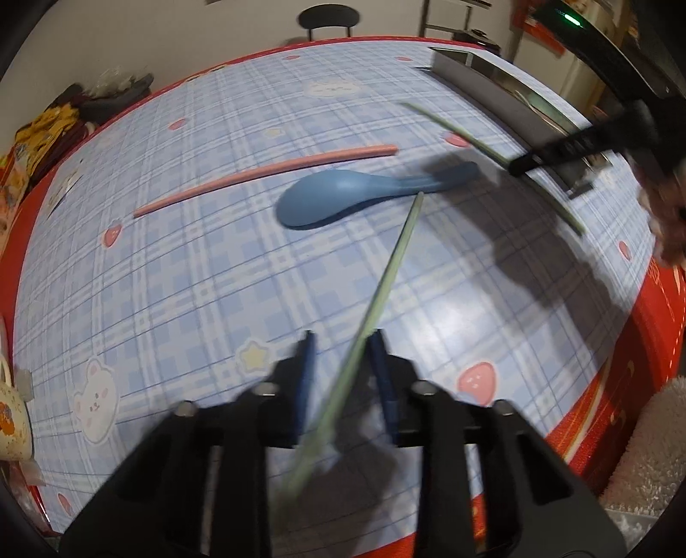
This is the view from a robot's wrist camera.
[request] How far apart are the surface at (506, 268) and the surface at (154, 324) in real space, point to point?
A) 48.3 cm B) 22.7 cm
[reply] B) 22.7 cm
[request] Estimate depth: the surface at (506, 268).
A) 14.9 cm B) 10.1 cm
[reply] A) 14.9 cm
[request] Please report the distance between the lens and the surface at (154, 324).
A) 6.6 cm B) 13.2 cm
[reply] B) 13.2 cm
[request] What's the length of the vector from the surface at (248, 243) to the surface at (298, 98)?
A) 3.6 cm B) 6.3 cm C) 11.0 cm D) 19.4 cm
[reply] D) 19.4 cm
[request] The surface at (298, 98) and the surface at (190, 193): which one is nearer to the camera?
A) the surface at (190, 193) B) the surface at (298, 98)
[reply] A) the surface at (190, 193)
